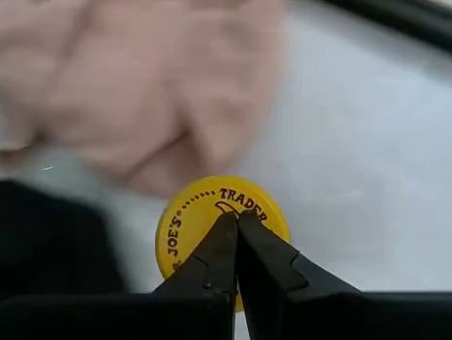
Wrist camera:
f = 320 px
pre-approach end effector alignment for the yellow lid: 0.008 m to the left, then 0.011 m up.
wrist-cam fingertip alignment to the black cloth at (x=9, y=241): 0.120 m to the left, then 0.041 m down.
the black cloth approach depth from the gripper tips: 0.054 m.
